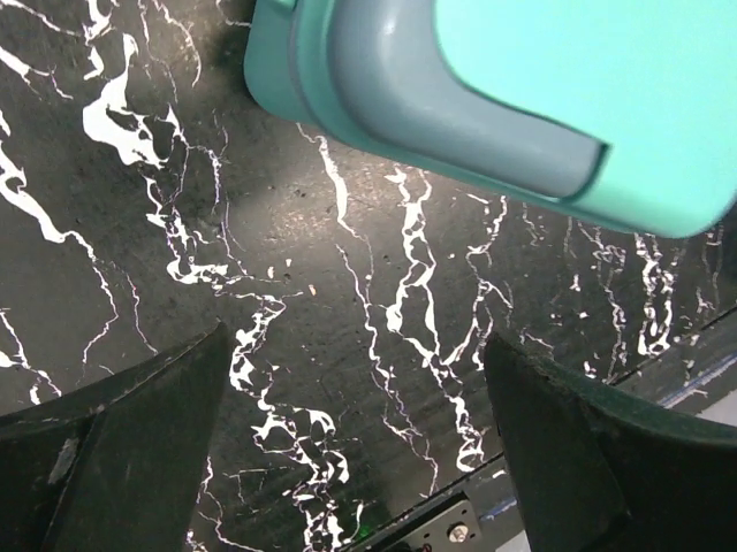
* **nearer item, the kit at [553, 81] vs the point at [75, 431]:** point at [75, 431]
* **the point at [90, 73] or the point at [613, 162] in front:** point at [613, 162]
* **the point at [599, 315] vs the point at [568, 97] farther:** point at [599, 315]
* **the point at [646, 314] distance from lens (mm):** 409
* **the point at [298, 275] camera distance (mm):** 271
